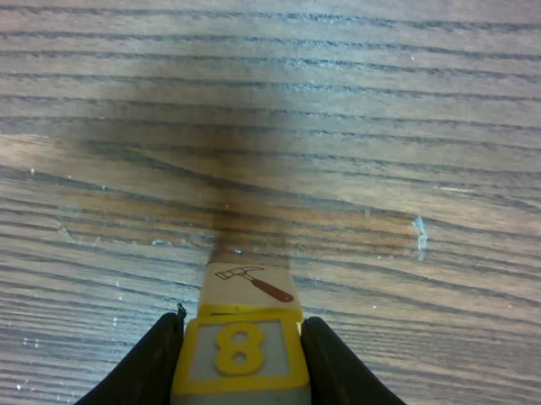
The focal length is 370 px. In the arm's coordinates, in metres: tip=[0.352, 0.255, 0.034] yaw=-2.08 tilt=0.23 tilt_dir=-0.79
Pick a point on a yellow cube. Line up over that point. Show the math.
Yellow cube: pixel (241, 360)
Spot straight below the gripper: (251, 335)
Gap right in the picture ≈ -0.003 m
Gap up in the picture ≈ 0.005 m, after correcting for the viewing angle (in raw pixels, the point is below the landing spot)
Picture right, in the arm's axes = (cos(yaw), sin(yaw)) = (cos(-2.08), sin(-2.08)) = (-0.487, -0.873)
Picture up, in the arm's axes = (-sin(yaw), cos(yaw)) = (0.873, -0.487)
Move = gap right × picture right + gap up × picture up = -0.003 × (-0.487, -0.873) + 0.005 × (0.873, -0.487) = (0.006, 0.000) m
Goal = tip + move = (0.352, 0.255) + (0.006, 0.000) = (0.358, 0.255) m
Length of the move = √(0.006² + 0.000²) = 0.006 m
Lined up to begin with (within 0.02 m)? 0.006 < 0.02, so yes
